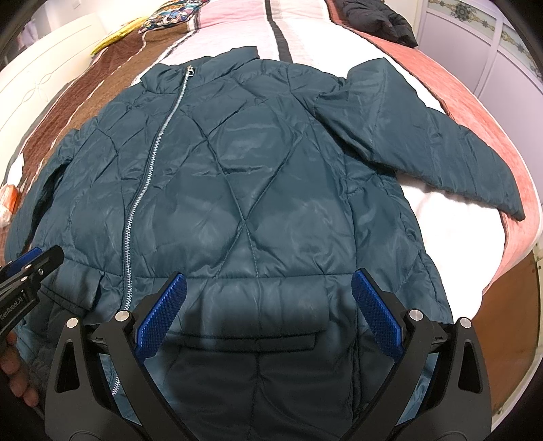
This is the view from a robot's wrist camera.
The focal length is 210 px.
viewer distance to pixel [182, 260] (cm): 15.2
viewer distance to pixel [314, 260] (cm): 14.8
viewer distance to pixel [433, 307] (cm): 11.2
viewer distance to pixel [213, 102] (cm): 22.6
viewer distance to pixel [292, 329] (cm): 12.8
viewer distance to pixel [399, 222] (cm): 15.3
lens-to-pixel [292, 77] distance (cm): 25.1
